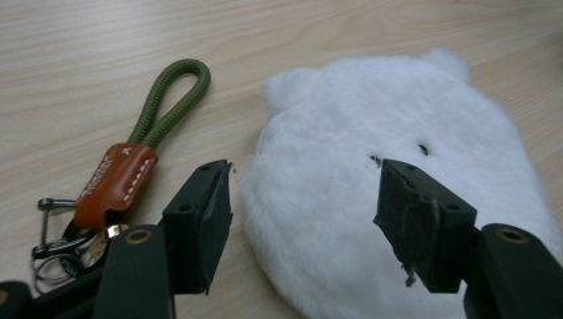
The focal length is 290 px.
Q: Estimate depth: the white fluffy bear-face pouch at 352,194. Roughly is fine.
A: 11 centimeters
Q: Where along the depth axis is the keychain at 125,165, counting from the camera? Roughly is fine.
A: 12 centimeters
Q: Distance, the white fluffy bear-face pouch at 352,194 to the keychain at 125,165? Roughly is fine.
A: 9 centimeters
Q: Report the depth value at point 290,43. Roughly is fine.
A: 20 centimeters
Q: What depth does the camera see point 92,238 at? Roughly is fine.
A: 11 centimeters
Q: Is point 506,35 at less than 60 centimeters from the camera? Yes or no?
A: Yes
